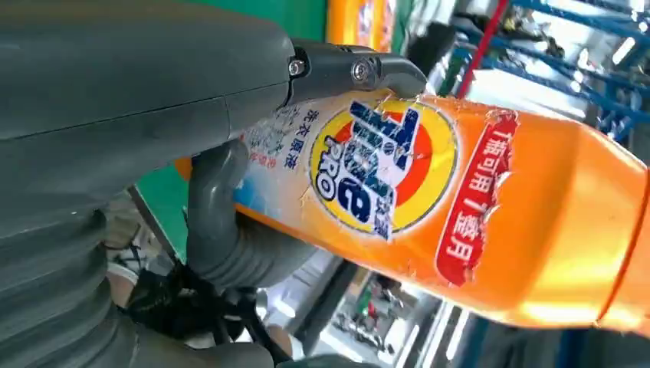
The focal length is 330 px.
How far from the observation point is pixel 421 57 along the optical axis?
2.846ft
